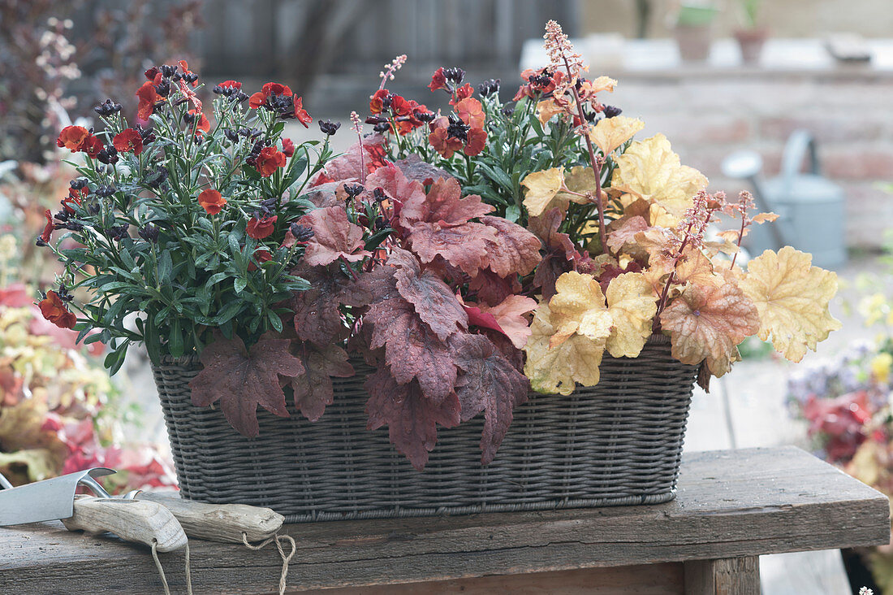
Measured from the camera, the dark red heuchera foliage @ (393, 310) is 97 centimetres away.
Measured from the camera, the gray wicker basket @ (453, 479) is 105 centimetres away.
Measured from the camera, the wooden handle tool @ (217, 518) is 102 centimetres away.
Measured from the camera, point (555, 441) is 105 centimetres away.
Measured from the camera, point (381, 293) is 98 centimetres away.
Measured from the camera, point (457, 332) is 98 centimetres away.
